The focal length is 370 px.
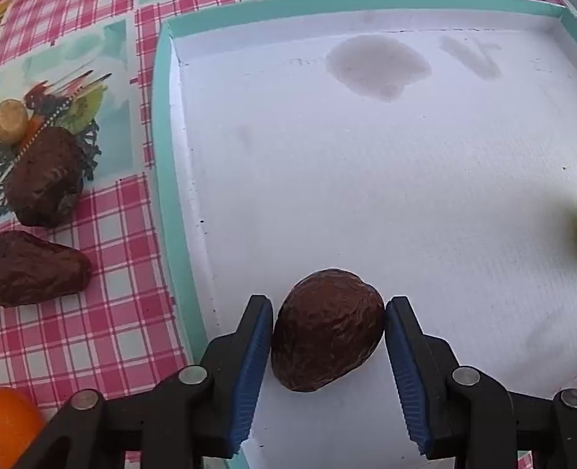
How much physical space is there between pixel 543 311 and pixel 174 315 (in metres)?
0.17

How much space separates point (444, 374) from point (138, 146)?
16.2 centimetres

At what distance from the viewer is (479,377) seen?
73 millimetres

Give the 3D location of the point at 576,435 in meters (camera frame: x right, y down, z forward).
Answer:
(0.057, 0.043, 0.050)

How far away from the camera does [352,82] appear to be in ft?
0.59

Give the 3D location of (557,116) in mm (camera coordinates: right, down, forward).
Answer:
(170, -73, 181)

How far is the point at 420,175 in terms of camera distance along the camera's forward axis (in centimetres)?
16.3

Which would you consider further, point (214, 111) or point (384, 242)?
point (214, 111)

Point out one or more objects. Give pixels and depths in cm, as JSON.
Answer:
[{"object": "brown avocado", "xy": [327, 329], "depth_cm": 11.1}, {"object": "white tray", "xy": [438, 158], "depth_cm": 16.6}]

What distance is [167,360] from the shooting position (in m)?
0.14

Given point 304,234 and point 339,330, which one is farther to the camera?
point 304,234

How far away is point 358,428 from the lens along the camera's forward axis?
128 mm

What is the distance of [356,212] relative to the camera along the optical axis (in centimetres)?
15.6

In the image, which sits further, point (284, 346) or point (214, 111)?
point (214, 111)

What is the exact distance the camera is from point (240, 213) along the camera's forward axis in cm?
15.5

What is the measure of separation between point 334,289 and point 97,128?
147mm

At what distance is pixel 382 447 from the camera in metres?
0.12

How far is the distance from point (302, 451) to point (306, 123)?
0.14 metres
